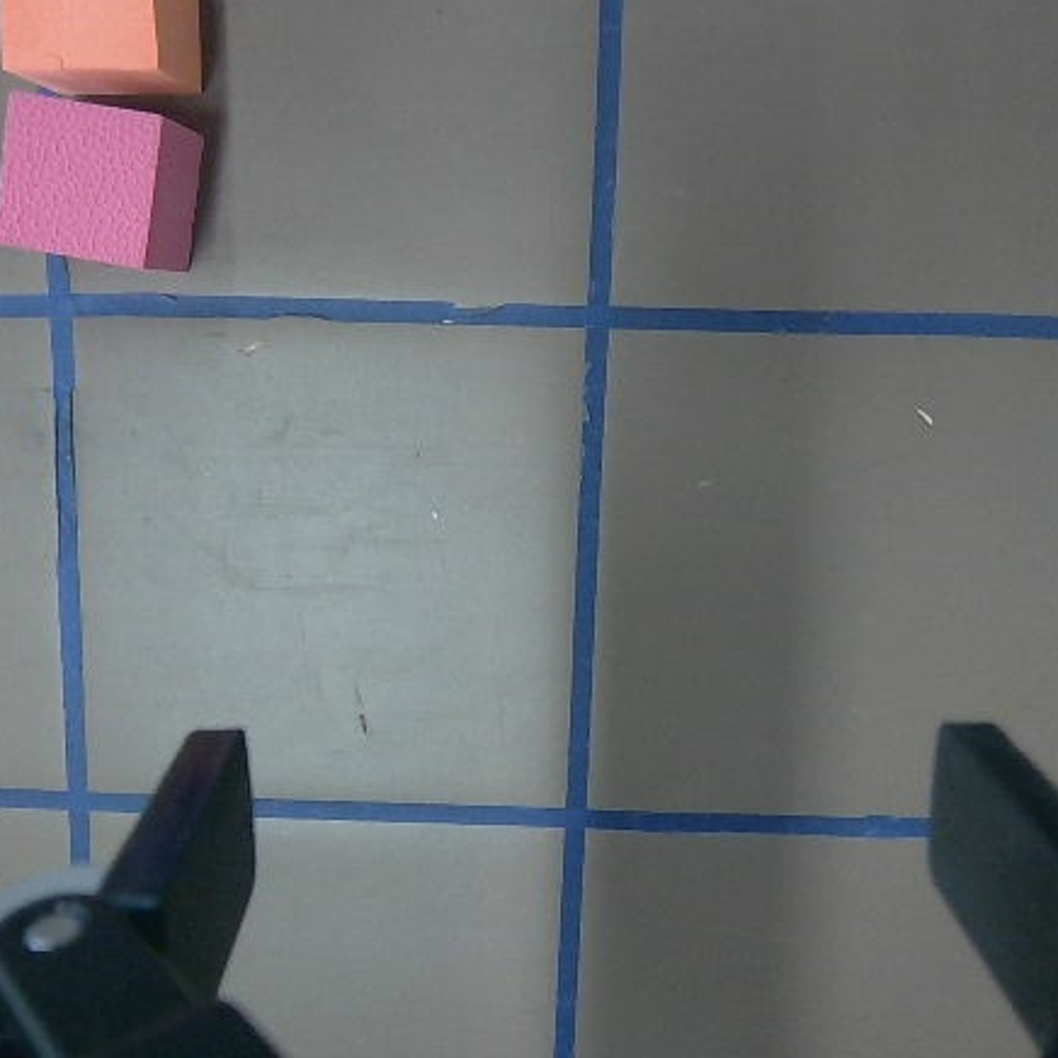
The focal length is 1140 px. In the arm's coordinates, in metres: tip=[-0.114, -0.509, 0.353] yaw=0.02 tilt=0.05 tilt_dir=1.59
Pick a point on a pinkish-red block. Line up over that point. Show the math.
Pinkish-red block: pixel (95, 185)
Where the gripper would land: (552, 437)
Gap right in the image ≈ -0.176 m
Gap up in the image ≈ 0.110 m
Image right, in the arm's axes = (cos(yaw), sin(yaw)) = (cos(0.02), sin(0.02)) = (1.000, 0.020)
Image up, in the arm's axes = (-sin(yaw), cos(yaw)) = (-0.020, 1.000)
Move = gap right × image right + gap up × image up = -0.176 × (1.000, 0.020) + 0.110 × (-0.020, 1.000) = (-0.178, 0.106) m
Target = tip + move = (-0.114, -0.509) + (-0.178, 0.106) = (-0.292, -0.403) m
Length of the move = √((-0.178)² + 0.106²) = 0.207 m
Already lined up (within 0.02 m)? 0.207 ≥ 0.02, so no
